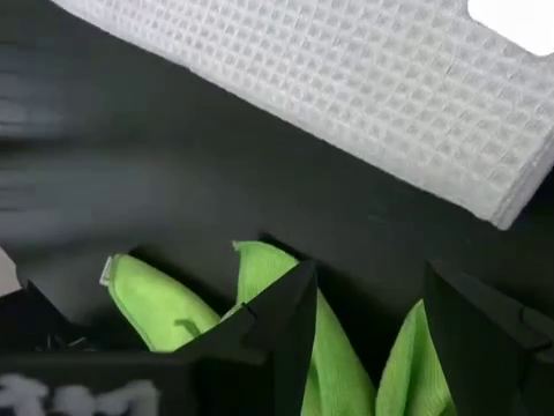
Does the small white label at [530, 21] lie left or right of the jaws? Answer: right
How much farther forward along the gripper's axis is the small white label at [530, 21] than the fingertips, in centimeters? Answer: around 4.5 centimeters
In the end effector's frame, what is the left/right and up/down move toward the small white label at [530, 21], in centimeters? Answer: right by 5.7 centimeters and up by 7.1 centimeters
